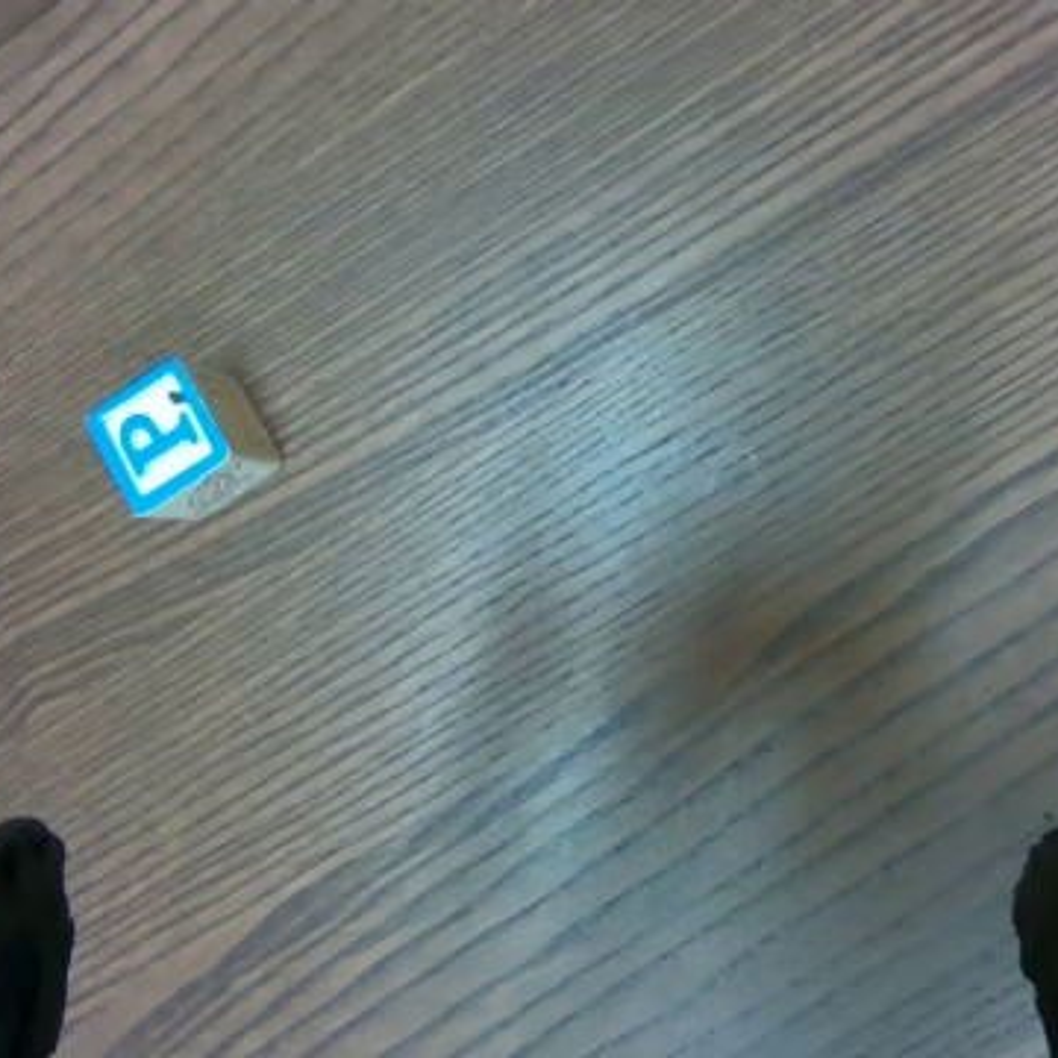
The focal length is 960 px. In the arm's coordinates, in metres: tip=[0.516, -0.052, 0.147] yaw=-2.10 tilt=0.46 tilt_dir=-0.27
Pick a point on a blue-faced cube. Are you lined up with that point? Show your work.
Blue-faced cube: at (177, 430)
Where the gripper would land: (640, 668)
Offset right in the picture: about -0.112 m
Offset up in the picture: about 0.059 m
Picture right, in the arm's axes = (cos(yaw), sin(yaw)) = (cos(-2.10), sin(-2.10)) = (-0.505, -0.863)
Picture up, in the arm's axes = (-sin(yaw), cos(yaw)) = (0.863, -0.505)
Move = offset right * picture right + offset up * picture up = -0.112 * (-0.505, -0.863) + 0.059 * (0.863, -0.505) = (0.107, 0.067) m
New position = tip + move = (0.516, -0.052) + (0.107, 0.067) = (0.623, 0.015) m
Length of the move = sqrt(0.107^2 + 0.067^2) = 0.126 m
Lined up (within 0.02 m)? 0.126 >= 0.02, so no
